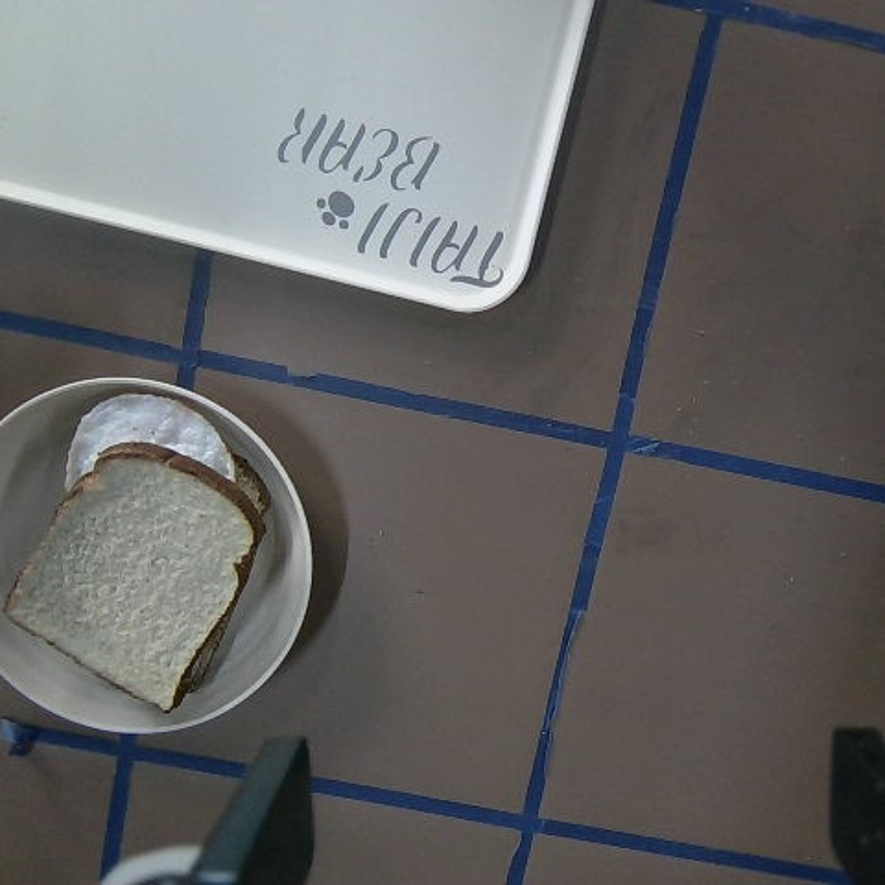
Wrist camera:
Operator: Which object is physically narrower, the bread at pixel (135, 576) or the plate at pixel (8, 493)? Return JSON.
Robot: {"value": "bread"}
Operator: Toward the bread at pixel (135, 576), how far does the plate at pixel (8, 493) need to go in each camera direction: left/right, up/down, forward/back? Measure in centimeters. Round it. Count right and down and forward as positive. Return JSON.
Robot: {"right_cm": 8, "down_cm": 4, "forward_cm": -2}
